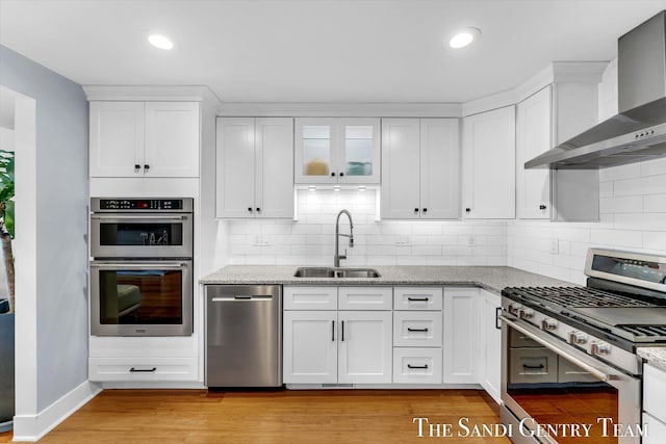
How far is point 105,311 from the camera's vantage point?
2693 mm

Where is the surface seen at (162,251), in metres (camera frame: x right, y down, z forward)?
(-1.27, 0.22, 2.68)

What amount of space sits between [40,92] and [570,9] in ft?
10.1

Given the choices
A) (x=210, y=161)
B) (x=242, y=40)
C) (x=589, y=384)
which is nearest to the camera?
(x=589, y=384)

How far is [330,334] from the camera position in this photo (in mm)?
2732

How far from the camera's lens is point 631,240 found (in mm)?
2117

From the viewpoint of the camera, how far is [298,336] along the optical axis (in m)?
2.73

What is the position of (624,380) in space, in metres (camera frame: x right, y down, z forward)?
(1.11, 0.60, 1.36)

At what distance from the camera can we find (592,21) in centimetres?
180

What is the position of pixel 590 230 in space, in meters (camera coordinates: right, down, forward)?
(1.74, 0.06, 2.43)

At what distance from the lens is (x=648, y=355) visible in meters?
1.27

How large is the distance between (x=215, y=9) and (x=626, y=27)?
2079 millimetres

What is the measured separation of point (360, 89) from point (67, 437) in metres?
3.05

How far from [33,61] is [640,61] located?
137 inches

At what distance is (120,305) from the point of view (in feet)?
8.82

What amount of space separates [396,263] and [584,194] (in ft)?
5.23

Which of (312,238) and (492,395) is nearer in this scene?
(492,395)

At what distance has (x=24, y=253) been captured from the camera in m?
2.25

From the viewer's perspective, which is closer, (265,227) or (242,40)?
(242,40)

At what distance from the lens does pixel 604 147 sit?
63.3 inches

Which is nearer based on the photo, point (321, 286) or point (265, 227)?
point (321, 286)

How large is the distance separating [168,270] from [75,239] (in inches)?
26.7

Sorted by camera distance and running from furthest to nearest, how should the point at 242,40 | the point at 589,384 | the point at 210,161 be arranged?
the point at 210,161
the point at 242,40
the point at 589,384
